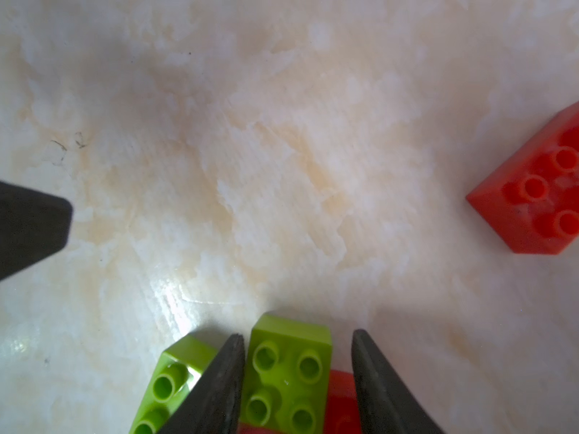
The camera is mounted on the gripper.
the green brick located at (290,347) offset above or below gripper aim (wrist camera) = up: 0.5 cm
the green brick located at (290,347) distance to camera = 9.0 cm
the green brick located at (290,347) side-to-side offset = left: 0.3 cm
